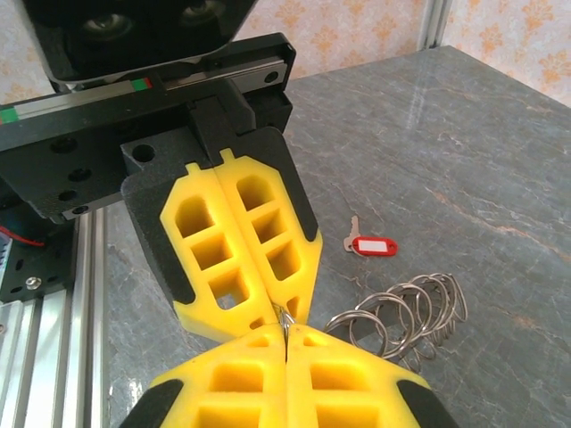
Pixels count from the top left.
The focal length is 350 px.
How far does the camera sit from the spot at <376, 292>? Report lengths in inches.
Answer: 13.4 inches
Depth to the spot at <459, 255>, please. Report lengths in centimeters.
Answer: 36.4 centimeters
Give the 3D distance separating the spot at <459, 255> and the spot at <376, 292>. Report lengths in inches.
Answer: 4.0 inches
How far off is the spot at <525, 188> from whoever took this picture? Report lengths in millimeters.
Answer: 426 millimeters
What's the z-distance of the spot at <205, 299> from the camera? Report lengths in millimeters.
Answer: 99 millimeters
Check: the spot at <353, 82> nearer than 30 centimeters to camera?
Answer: nope
